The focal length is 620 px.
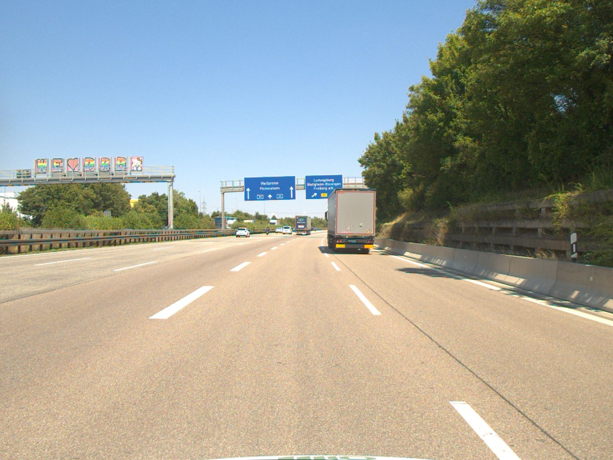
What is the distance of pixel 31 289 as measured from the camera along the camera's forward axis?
48.1ft

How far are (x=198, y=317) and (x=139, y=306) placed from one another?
1954mm

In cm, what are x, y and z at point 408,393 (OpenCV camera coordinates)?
(98, 150, 597)

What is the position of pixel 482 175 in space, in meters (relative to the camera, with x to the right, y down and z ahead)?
(8.69, -2.56, 30.82)

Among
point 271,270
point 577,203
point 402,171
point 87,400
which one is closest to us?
point 87,400

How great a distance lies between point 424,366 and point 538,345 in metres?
2.30

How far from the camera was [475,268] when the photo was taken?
22450 mm

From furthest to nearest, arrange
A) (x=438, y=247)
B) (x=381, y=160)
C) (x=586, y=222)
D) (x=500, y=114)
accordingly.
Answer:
(x=381, y=160), (x=438, y=247), (x=500, y=114), (x=586, y=222)

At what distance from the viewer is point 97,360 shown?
714 cm

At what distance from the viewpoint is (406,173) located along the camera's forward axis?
59254mm

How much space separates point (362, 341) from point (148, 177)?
6614 cm

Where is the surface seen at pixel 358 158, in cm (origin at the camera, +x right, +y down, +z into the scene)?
(568, -757, 6854)

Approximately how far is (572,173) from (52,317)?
17.9m

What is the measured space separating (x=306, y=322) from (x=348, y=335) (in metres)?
1.31

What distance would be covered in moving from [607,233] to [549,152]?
26.7 feet

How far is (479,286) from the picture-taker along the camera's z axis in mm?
17578

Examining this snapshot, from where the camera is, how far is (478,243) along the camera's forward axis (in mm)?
27091

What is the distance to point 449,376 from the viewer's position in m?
6.66

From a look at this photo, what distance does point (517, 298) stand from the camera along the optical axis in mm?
14485

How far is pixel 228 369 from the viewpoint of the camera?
6904 mm

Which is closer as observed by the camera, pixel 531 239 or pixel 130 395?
pixel 130 395

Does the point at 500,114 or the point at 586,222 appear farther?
the point at 500,114
